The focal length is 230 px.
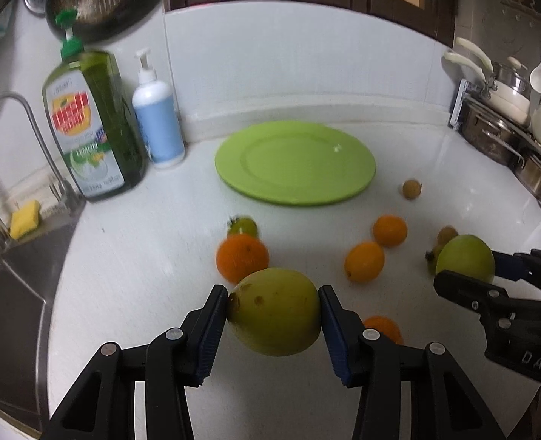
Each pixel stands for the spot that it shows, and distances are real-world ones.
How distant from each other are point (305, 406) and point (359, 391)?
0.132 feet

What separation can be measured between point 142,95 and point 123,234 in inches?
7.19

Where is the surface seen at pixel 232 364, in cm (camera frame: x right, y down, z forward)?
(-2.8, 10.4, 14.3)

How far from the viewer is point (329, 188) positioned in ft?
0.861

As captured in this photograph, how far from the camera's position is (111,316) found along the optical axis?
0.539 feet

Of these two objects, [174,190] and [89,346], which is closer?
[89,346]

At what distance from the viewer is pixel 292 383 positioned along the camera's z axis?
0.432 feet

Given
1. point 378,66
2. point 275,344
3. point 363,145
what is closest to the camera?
point 275,344

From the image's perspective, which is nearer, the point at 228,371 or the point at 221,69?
the point at 228,371

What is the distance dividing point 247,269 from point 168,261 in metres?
0.092

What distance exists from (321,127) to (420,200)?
0.204 m

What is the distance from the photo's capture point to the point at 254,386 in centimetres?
13.1

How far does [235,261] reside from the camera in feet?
0.554

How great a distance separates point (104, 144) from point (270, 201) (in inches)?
9.11

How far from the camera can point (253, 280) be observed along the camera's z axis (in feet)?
0.354

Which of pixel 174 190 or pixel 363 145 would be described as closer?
pixel 174 190

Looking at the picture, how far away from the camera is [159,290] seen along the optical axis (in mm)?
186

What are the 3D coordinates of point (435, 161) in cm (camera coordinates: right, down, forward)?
(30.6, -11.2, 34.4)

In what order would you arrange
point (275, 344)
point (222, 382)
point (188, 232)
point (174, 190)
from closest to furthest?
point (275, 344) < point (222, 382) < point (188, 232) < point (174, 190)

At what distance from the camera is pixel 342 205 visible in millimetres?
259

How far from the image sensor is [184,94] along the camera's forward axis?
0.338m

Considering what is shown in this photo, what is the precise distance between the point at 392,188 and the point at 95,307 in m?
0.378

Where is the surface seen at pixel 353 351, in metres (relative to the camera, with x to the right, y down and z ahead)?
(0.028, 0.044, 0.066)
